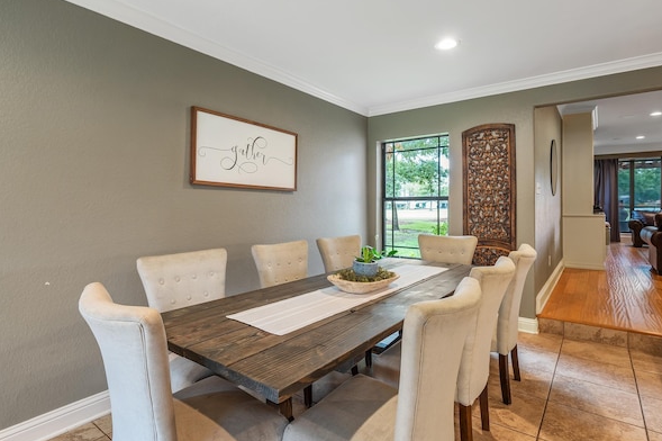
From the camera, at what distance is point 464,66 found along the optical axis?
311 centimetres

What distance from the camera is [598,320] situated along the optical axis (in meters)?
3.36

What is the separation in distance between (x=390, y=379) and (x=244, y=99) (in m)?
2.34

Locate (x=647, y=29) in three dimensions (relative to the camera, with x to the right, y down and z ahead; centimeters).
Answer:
(221, -133, 251)

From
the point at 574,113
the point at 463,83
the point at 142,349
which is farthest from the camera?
the point at 574,113

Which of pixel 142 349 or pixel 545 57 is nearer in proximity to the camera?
pixel 142 349

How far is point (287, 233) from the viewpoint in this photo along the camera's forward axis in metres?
3.32

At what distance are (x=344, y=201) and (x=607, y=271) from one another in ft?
14.8

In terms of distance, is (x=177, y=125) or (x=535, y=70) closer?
(x=177, y=125)

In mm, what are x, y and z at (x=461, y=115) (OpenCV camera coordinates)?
(1403, -1137, 3828)

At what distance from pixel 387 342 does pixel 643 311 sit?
8.69 feet

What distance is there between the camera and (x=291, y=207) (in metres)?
3.36

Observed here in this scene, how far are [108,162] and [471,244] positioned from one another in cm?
289

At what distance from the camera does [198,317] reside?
1565 millimetres

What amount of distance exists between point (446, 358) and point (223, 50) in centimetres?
262

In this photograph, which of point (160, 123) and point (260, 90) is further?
point (260, 90)

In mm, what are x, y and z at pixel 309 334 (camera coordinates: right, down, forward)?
(-85, 443, 1370)

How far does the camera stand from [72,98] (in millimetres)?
1924

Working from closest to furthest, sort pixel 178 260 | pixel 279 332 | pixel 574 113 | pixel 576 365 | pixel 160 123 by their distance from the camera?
pixel 279 332, pixel 178 260, pixel 160 123, pixel 576 365, pixel 574 113

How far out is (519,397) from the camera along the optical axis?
7.65ft

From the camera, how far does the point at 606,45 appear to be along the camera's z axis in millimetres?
2739

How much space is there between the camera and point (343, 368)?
2323 millimetres

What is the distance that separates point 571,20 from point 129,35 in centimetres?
287
